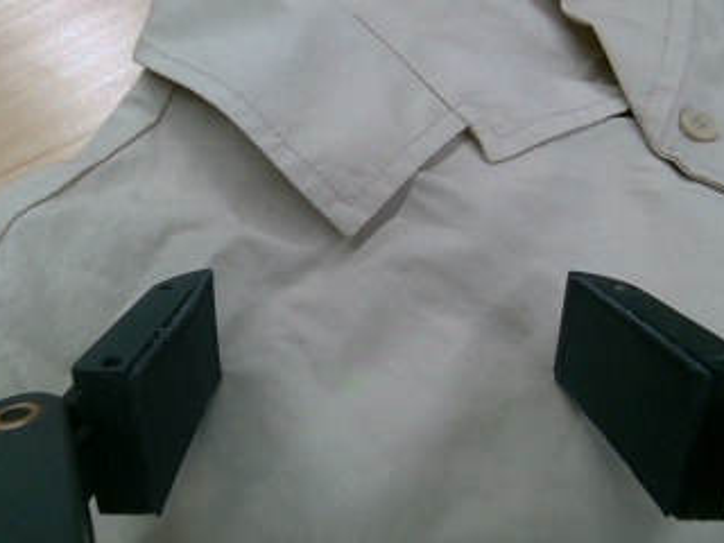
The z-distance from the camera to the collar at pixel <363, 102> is 118 millimeters.
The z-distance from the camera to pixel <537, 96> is 130 millimeters.
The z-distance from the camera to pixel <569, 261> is 112 millimeters.
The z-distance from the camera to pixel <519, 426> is 95 millimeters.
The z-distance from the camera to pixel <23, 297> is 99 millimeters.
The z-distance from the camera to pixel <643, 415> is 70 millimeters.
